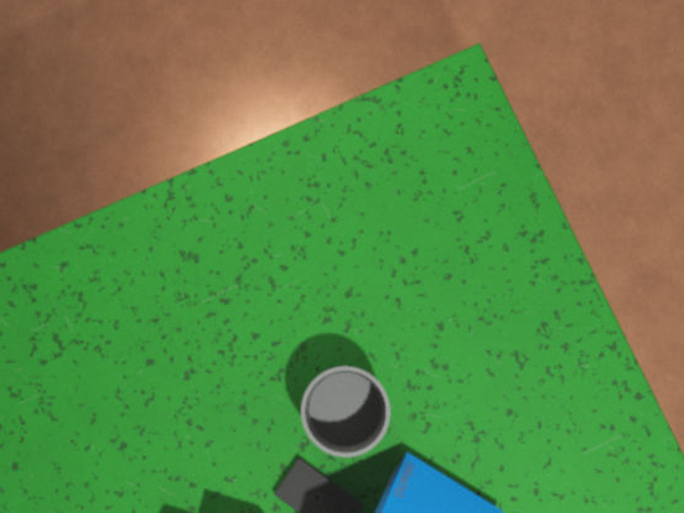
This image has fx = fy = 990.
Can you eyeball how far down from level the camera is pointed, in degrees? 83°.
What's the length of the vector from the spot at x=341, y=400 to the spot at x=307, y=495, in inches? 3.8 inches.
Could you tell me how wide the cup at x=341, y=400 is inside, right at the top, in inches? 3.0 inches.
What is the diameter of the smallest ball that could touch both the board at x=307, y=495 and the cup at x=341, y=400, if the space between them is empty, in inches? 1.0 inches.
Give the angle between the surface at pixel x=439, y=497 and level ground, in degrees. 53°.
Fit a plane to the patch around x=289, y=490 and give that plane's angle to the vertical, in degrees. 90°.
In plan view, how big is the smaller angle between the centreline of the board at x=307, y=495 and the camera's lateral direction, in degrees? 35°.
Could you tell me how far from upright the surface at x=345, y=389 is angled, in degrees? 90°.
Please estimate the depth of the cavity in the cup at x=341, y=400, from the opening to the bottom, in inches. 2.5 inches.
